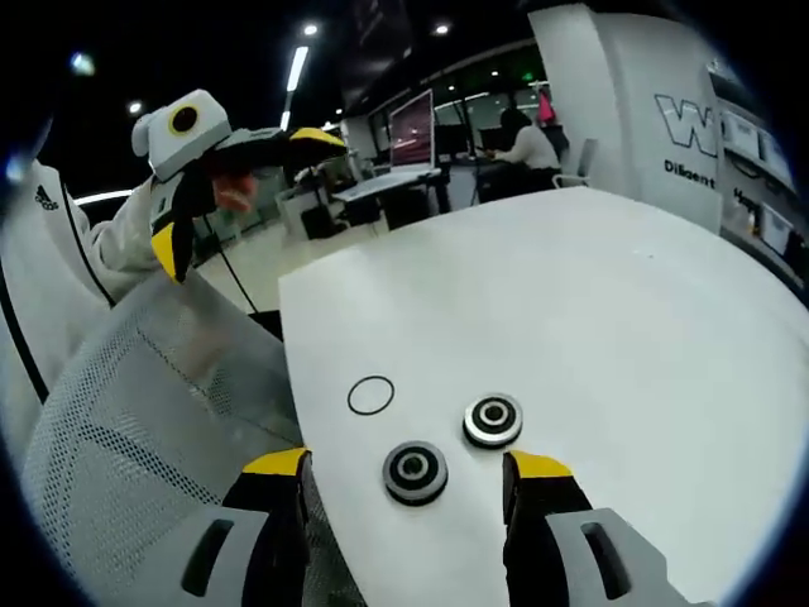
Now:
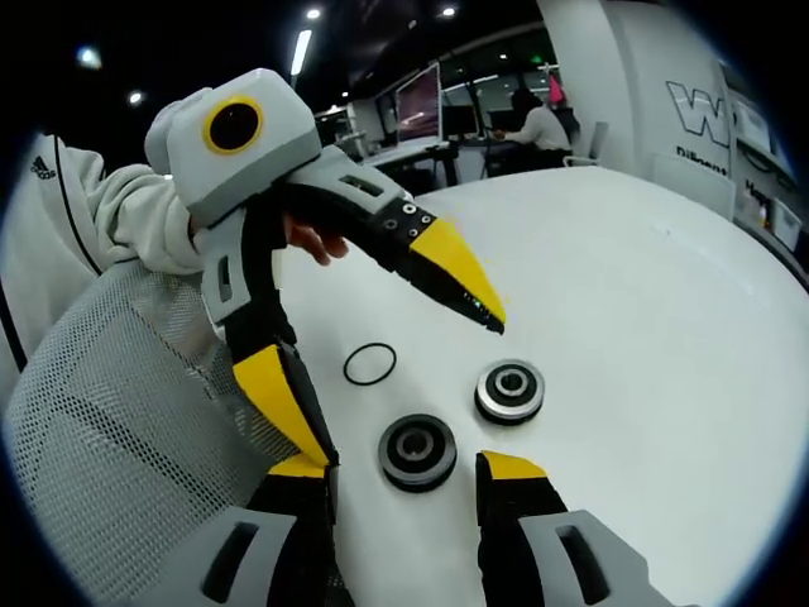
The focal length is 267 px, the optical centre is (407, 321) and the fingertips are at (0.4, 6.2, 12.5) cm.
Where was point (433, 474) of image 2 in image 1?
[429, 490]
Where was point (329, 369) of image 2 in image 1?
[333, 400]
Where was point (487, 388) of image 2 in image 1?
[473, 419]
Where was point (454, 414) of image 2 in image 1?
[445, 440]
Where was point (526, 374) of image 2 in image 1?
[506, 406]
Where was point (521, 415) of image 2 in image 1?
[502, 441]
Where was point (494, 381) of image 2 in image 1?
[479, 412]
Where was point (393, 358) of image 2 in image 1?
[391, 390]
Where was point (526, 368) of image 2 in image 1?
[506, 400]
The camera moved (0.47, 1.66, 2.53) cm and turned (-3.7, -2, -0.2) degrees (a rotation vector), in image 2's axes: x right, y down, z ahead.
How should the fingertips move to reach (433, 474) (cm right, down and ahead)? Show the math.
In image 1: (429, 490)
Lens distortion: too large to triangulate
Estimated depth ≈ 11.6 cm
Right of the camera ≈ 1.3 cm
Down from the camera ≈ 7.5 cm
Offset = (right, down, depth) − fingertips = (1.3, 7.5, 11.6) − (0.4, 6.2, 12.5) = (0.9, 1.3, -0.9) cm
Between the fingers? maybe
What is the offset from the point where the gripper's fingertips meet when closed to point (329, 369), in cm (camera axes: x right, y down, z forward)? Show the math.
In image 1: (333, 400)
Lens distortion: too large to triangulate
Estimated depth ≈ 21.3 cm
Right of the camera ≈ -6.5 cm
Down from the camera ≈ 4.0 cm
Offset = (right, down, depth) − fingertips = (-6.5, 4.0, 21.3) − (0.4, 6.2, 12.5) = (-6.9, -2.2, 8.8) cm
Between the fingers? no
